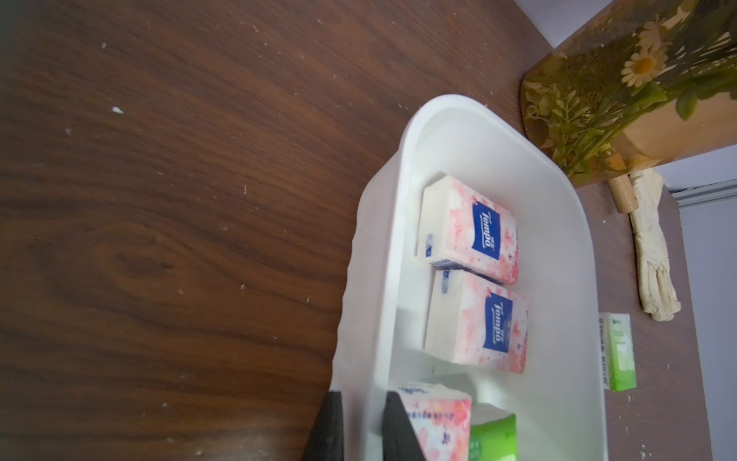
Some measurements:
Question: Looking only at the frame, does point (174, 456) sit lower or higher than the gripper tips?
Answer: lower

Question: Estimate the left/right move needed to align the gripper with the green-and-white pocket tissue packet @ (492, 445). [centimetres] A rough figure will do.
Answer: right: 7 cm

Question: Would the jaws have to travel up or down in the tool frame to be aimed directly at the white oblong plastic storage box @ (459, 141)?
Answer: up

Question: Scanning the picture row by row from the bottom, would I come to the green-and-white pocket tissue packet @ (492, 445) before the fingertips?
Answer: yes

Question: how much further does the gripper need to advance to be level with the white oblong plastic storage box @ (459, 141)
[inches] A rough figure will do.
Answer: 4 in

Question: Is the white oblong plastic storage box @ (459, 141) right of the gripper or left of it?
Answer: right

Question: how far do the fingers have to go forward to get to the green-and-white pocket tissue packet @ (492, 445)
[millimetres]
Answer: 23 mm

